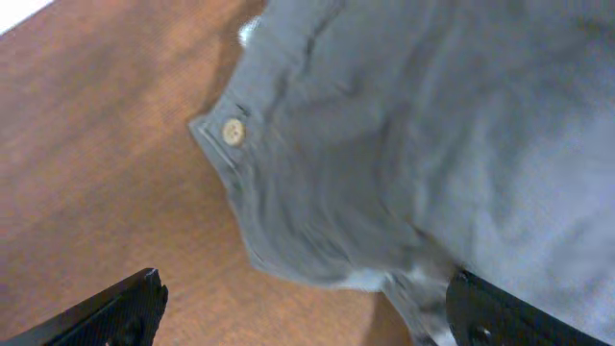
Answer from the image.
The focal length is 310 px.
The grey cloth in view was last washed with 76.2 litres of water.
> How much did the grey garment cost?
The photo can't tell.
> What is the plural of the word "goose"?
The plural of "goose" is "geese".
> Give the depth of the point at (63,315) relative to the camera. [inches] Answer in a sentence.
It's 2.5 in away.
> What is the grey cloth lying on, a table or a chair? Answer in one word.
Table
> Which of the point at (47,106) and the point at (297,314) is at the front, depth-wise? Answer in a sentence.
The point at (297,314) is nearer the lens.
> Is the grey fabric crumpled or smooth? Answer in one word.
Crumpled
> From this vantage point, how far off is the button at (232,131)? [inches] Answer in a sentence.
I'd estimate 7.6 in.
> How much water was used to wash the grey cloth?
76.2 litres
